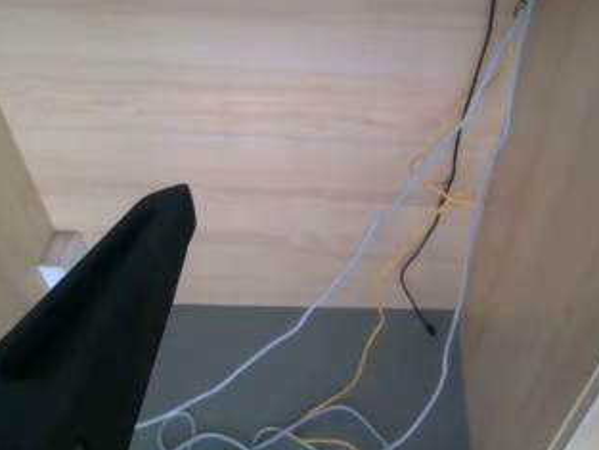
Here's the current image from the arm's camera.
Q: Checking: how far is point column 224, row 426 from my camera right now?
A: 116 cm from the camera.
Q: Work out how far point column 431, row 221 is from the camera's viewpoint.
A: Roughly 109 cm.
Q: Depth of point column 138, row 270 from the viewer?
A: Estimated at 12 cm.
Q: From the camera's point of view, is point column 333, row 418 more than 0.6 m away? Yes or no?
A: yes
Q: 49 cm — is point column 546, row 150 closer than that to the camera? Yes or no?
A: no
